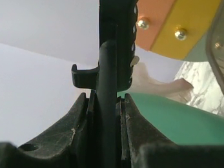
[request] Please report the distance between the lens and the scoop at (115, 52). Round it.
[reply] 0.16 m.
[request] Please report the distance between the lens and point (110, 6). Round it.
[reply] 0.16 m.
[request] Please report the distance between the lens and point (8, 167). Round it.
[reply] 0.04 m.
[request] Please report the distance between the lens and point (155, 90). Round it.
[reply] 0.35 m.
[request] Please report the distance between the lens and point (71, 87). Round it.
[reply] 1.03 m.
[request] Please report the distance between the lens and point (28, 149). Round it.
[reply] 0.07 m.
